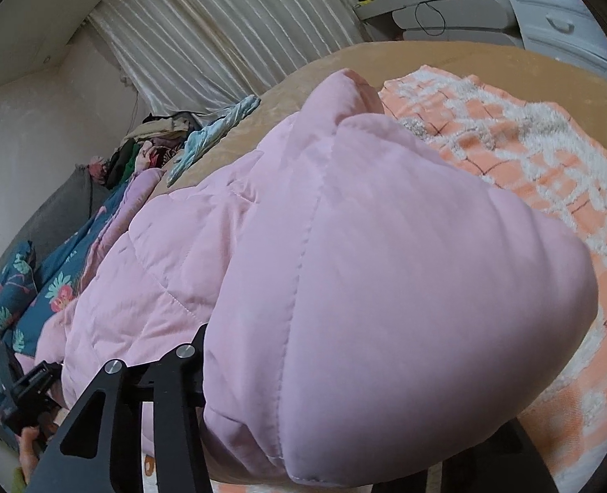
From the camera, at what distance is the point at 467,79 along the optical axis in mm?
245

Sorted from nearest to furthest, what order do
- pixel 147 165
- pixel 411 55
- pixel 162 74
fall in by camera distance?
pixel 411 55, pixel 147 165, pixel 162 74

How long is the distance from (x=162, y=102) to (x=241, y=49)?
0.960 meters

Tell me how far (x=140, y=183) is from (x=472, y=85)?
145.2 cm

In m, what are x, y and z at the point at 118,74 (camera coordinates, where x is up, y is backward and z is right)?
(1.877, -1.697, -1.998)

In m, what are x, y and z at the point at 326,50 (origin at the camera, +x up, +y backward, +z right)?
(1.908, -1.913, 0.255)

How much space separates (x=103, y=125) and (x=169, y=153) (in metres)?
1.410

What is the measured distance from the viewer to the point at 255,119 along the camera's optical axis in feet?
2.546

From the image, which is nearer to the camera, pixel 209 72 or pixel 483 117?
pixel 483 117

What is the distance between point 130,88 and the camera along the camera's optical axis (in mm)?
1843

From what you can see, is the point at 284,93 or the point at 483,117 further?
the point at 284,93

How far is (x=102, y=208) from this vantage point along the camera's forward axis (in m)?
0.968

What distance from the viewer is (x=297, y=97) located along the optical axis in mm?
678

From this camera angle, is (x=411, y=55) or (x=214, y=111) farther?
(x=214, y=111)

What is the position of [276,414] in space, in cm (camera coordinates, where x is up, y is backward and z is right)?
(-4.4, -5.5, -0.7)

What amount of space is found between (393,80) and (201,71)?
92.11 inches

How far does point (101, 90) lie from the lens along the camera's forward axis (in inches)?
69.28

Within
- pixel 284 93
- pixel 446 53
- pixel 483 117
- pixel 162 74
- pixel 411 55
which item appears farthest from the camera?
pixel 162 74

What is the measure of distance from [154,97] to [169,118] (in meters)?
0.496

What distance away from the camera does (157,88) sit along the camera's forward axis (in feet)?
6.096

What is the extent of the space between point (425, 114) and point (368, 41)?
2.539 meters

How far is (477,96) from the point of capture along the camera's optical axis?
0.706ft

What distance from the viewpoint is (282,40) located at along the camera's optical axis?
1.795 m
